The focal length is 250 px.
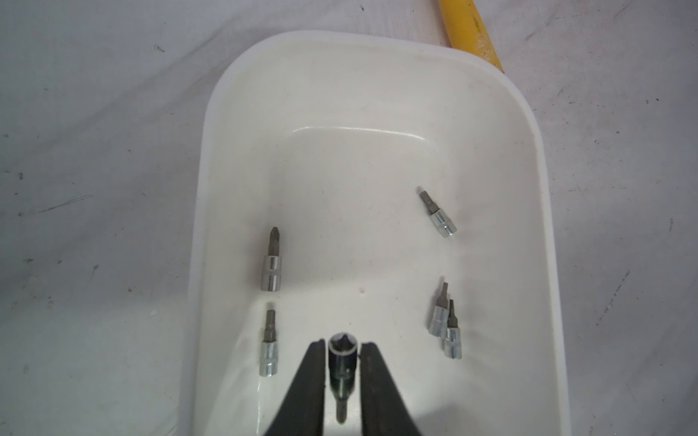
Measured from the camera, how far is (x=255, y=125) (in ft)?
0.468

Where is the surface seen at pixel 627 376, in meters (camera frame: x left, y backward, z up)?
(-0.217, -0.199, -0.116)

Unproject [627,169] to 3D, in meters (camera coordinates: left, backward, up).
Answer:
(-0.245, -0.222, 0.040)

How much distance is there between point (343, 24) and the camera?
19.4 centimetres

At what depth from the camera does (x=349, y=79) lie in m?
0.141

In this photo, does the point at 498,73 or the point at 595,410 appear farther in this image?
the point at 595,410

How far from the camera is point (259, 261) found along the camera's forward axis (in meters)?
0.158

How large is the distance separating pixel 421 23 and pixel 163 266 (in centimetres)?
25.6

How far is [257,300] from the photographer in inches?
6.13

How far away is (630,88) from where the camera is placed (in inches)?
9.19

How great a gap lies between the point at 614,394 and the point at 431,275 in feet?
0.557

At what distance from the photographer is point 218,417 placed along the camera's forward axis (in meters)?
0.116

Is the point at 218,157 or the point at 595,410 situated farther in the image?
the point at 595,410

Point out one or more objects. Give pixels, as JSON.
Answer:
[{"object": "storage box", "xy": [242, 156]}]

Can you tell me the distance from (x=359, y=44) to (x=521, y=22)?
196 millimetres

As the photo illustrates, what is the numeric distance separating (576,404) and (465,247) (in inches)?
5.53

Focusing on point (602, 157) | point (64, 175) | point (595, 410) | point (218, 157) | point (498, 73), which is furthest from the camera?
point (602, 157)

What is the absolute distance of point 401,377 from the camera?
16.8 centimetres
